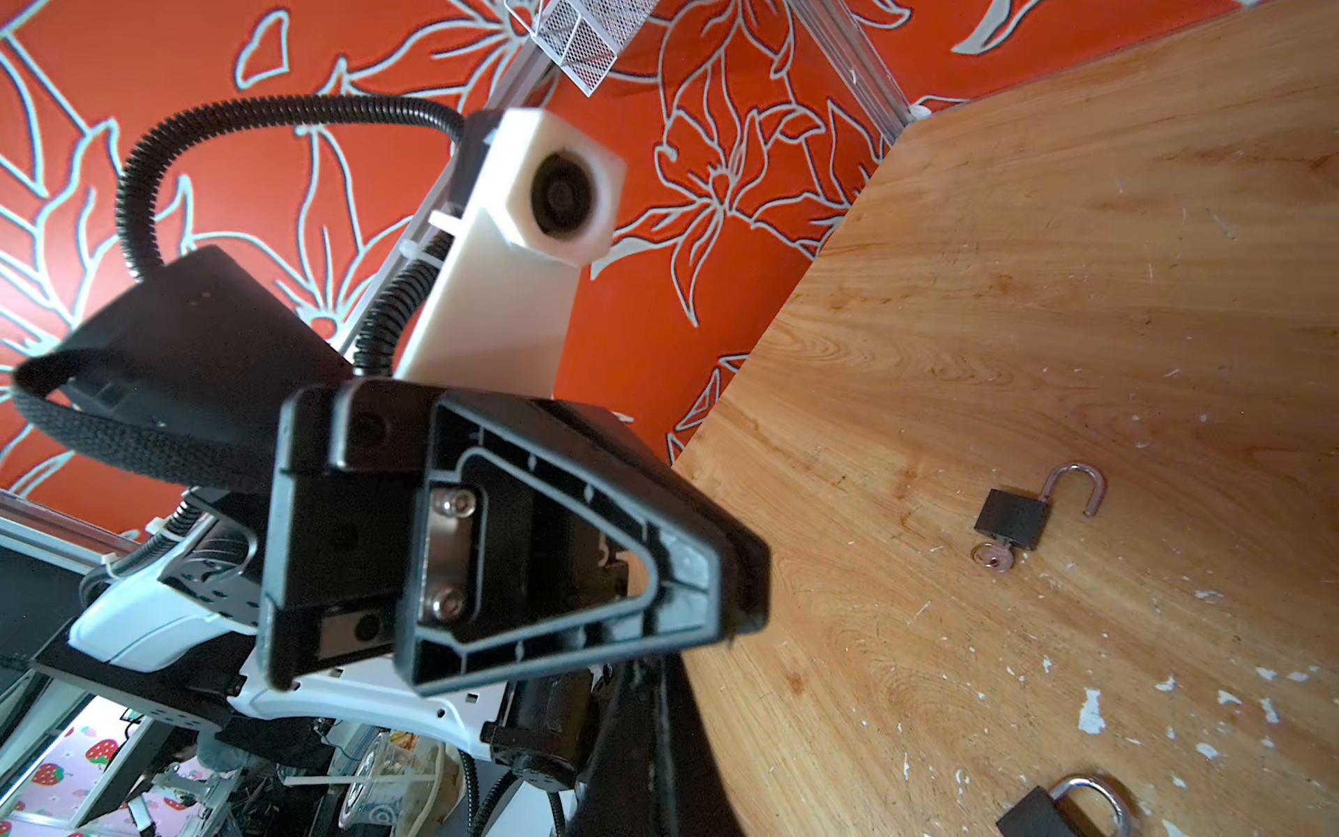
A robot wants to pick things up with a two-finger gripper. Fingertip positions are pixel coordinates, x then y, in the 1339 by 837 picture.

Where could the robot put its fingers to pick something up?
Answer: [[965, 522], [1061, 550]]

